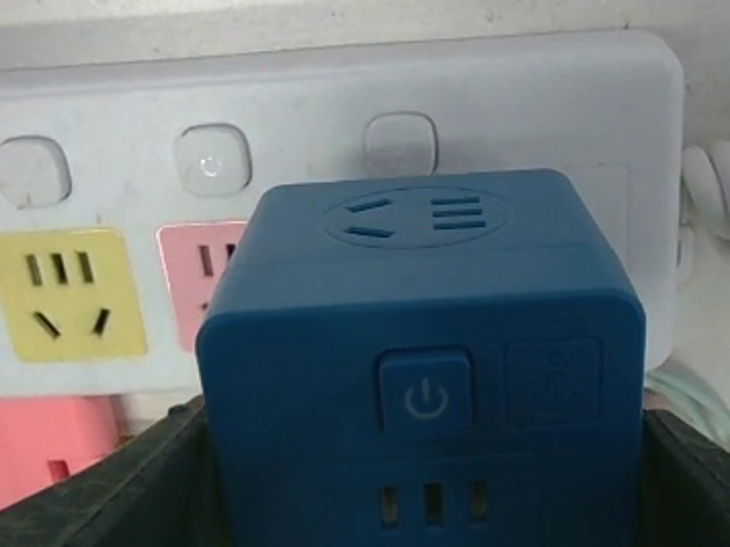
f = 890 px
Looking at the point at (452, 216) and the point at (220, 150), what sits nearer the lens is the point at (452, 216).
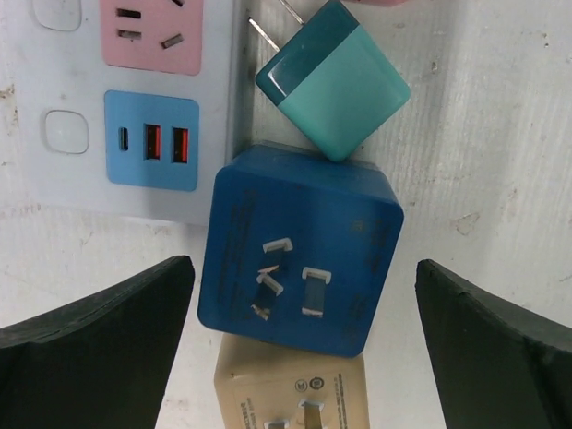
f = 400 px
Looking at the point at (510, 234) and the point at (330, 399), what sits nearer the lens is the point at (330, 399).
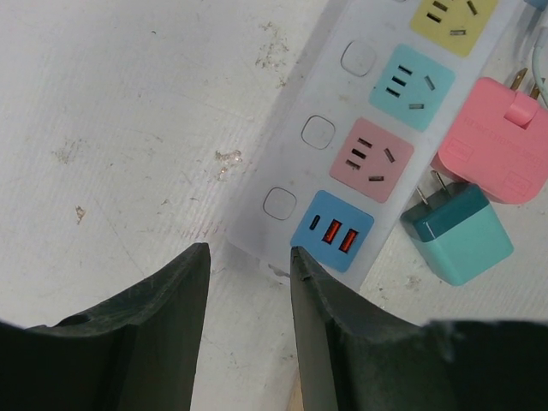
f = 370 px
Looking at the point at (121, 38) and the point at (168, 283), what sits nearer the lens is the point at (168, 283).
